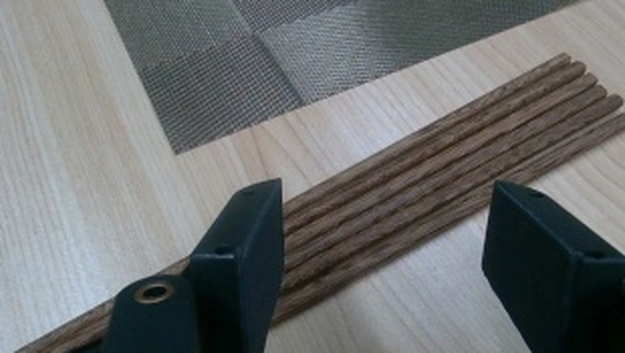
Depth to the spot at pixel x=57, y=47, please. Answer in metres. 0.205 metres
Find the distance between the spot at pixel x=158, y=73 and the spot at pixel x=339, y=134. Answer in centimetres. 8.4 centimetres
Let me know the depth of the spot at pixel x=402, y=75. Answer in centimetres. 20.2 centimetres
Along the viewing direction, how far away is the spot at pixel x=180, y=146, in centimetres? 17.8 centimetres
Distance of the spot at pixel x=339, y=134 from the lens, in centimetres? 18.3 centimetres
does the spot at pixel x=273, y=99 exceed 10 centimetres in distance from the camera yes
